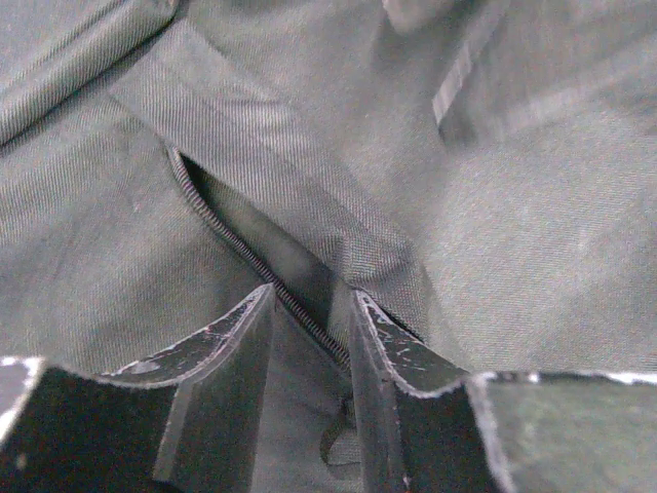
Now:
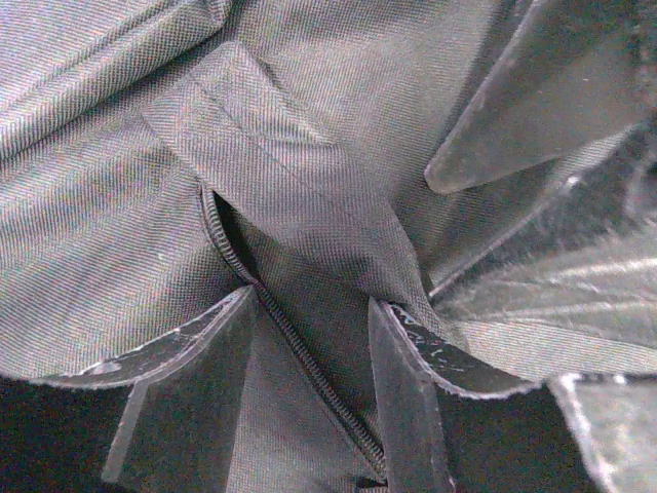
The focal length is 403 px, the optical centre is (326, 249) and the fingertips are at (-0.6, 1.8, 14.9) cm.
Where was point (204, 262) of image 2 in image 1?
[179, 217]
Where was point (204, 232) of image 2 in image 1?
[175, 190]
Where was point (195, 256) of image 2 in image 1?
[170, 212]
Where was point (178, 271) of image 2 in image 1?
[156, 228]
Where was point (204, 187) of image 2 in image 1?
[170, 149]
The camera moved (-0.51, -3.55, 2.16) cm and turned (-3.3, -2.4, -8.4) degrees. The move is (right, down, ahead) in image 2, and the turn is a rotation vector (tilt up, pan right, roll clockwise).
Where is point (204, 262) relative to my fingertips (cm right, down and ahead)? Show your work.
In image 1: (179, 217)
Lens distortion: small
With the camera's turn undone = (179, 217) rotated by (3.3, 2.4, 8.4) degrees = (205, 174)
Shift in y = 174 - 262 = -88 px
Pixels from centre = 174 - 249 = -75 px
Depth = (focal length * move down - pixels from centre * move ahead) / shift = (403 * (-3.55) - (-75) * 2.16) / (-88) = (-1430.65 - (-162)) / (-88) = -1268.65 / (-88) = 14.4 cm
Right of the camera = (x - centre x) * depth / focal length = (204 - 326) * 14.4 / 403 = -4.4 cm
Down from the camera = (y - centre y) * depth / focal length = (262 - 249) * 14.4 / 403 = 0.5 cm
From the fingertips = (right, down, depth) - fingertips = (-4.4, 0.5, 14.4) - (-0.6, 1.8, 14.9) = (-3.8, -1.3, -0.5) cm
Between the fingers? maybe
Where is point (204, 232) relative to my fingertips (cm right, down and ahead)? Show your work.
In image 1: (175, 190)
Lens distortion: small
With the camera's turn undone = (175, 190) rotated by (3.3, 2.4, 8.4) degrees = (204, 147)
Shift in y = 147 - 232 = -85 px
Pixels from centre = 147 - 249 = -102 px
Depth = (focal length * move down - pixels from centre * move ahead) / shift = (403 * (-3.55) - (-102) * 2.16) / (-85) = (-1430.65 - (-220.32)) / (-85) = -1210.33 / (-85) = 14.2 cm
Right of the camera = (x - centre x) * depth / focal length = (204 - 326) * 14.2 / 403 = -4.3 cm
Down from the camera = (y - centre y) * depth / focal length = (232 - 249) * 14.2 / 403 = -0.6 cm
From the fingertips = (right, down, depth) - fingertips = (-4.3, -0.6, 14.2) - (-0.6, 1.8, 14.9) = (-3.7, -2.4, -0.7) cm
Between the fingers? no
